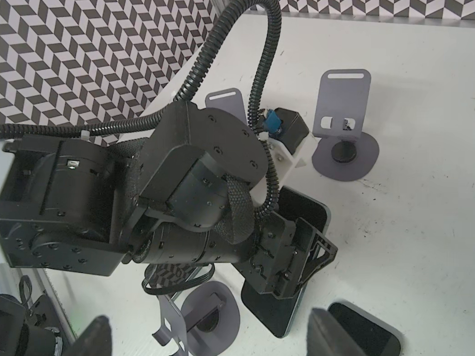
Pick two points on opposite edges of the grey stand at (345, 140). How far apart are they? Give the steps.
Physical size ≈ 13.8 cm
Opposite edges: (345, 69), (345, 180)
Apparent size = 180 - 69 = 111 px
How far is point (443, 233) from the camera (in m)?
0.329
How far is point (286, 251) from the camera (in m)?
0.259
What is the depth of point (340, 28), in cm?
57.0
